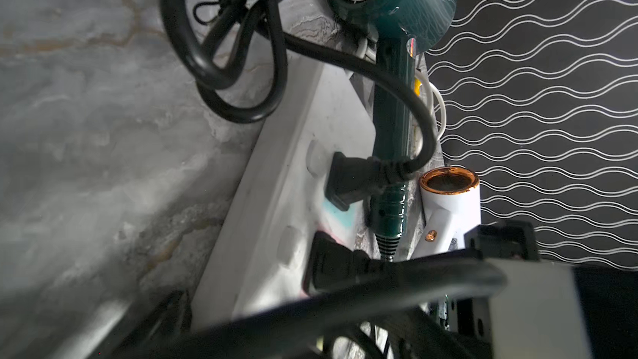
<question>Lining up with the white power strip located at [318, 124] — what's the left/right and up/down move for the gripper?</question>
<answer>right by 0.6 inches; up by 1.8 inches</answer>
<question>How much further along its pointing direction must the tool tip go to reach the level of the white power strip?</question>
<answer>2.4 inches</answer>
